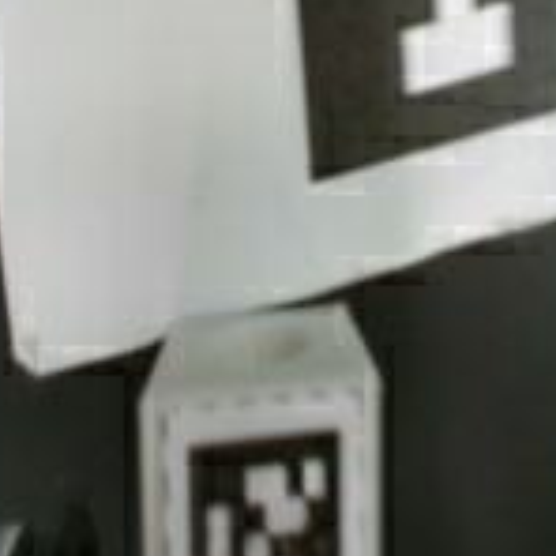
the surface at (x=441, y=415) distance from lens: 4.2 inches
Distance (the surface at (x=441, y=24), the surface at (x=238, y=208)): 1.5 inches
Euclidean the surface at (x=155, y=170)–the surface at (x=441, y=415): 2.2 inches
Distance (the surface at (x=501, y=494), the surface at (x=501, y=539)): 0.2 inches
